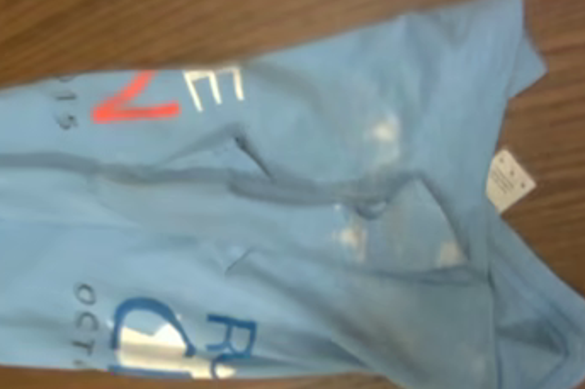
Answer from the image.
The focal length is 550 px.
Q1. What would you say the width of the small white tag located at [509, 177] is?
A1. About 2.3 cm

